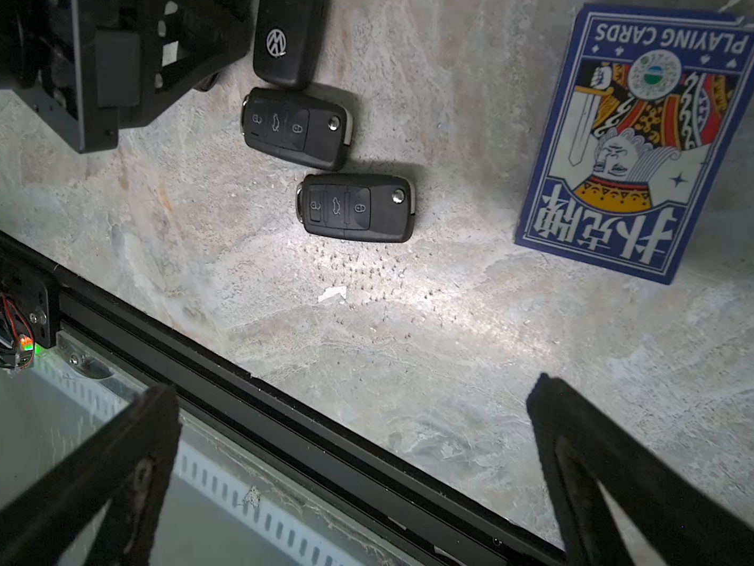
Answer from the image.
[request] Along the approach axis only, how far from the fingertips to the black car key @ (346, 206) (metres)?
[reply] 0.119
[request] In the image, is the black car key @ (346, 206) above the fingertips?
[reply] Yes.
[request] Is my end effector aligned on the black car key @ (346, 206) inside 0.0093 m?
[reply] No.
